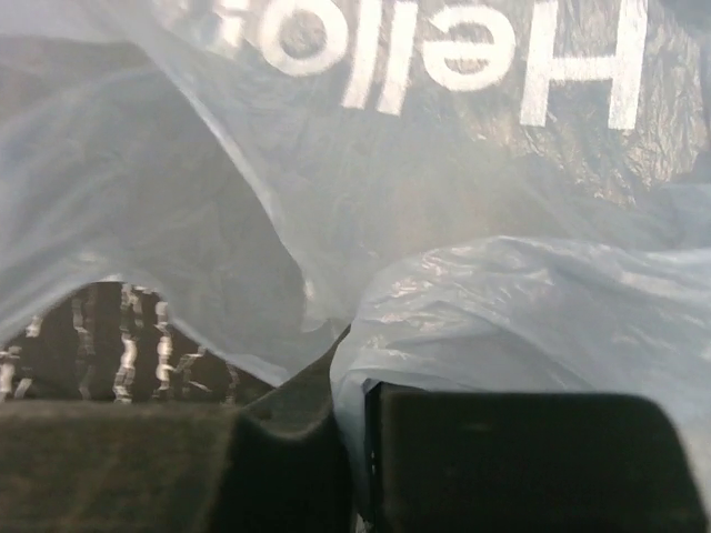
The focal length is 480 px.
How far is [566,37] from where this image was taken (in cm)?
19.9

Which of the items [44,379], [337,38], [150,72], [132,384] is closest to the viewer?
[337,38]

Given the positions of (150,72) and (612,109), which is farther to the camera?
(150,72)

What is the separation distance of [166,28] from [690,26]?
0.802ft

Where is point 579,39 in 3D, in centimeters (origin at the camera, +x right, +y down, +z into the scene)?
(9.5, -9.7, 19.8)

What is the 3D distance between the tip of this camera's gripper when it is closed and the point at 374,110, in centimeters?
12.0

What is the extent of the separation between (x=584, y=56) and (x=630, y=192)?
0.062 meters

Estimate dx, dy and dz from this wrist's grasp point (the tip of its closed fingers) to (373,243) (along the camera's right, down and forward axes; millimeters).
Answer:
(4, -30, 81)

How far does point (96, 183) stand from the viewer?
11.21 inches

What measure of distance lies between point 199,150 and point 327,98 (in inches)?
3.55

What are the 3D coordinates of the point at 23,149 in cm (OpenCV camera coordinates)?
(-18.2, -6.5, 28.0)

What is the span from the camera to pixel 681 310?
0.156 m

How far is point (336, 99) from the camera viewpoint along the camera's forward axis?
0.761 ft

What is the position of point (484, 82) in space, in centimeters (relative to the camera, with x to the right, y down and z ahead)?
(5.8, -8.1, 21.0)

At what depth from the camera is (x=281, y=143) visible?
24.6 centimetres

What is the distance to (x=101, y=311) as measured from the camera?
356 millimetres

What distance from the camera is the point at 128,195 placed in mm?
286

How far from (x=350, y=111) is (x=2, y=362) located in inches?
14.27

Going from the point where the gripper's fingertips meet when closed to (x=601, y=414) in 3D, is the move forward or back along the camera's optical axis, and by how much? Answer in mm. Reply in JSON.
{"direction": "back", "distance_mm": 117}

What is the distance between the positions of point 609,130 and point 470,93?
6.1 centimetres

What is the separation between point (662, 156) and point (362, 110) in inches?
5.18

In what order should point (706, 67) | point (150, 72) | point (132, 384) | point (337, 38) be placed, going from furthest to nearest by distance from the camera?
point (132, 384)
point (150, 72)
point (337, 38)
point (706, 67)

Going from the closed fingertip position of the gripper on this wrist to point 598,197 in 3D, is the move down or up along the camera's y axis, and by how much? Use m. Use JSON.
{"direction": "up", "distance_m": 0.048}

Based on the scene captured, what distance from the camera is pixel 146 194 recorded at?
286mm

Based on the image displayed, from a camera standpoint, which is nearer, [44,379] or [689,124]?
[689,124]

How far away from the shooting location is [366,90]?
22.7 centimetres
